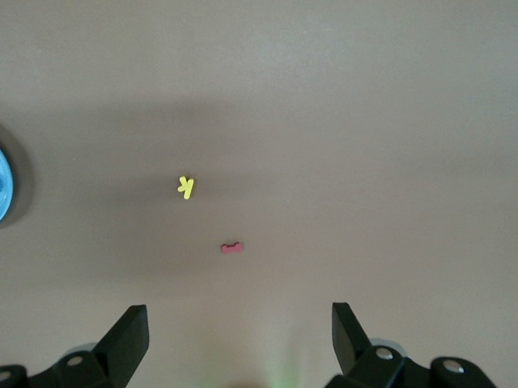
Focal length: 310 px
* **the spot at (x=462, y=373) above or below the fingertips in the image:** below
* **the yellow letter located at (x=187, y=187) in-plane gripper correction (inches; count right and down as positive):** (-4.0, -1.3)
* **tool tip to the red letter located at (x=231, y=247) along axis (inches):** 14.6
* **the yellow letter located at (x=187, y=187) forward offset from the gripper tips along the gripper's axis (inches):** 13.2
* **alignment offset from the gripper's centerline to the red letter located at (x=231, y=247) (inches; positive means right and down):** (-1.4, 2.9)
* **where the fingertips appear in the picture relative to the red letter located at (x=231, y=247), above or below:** below
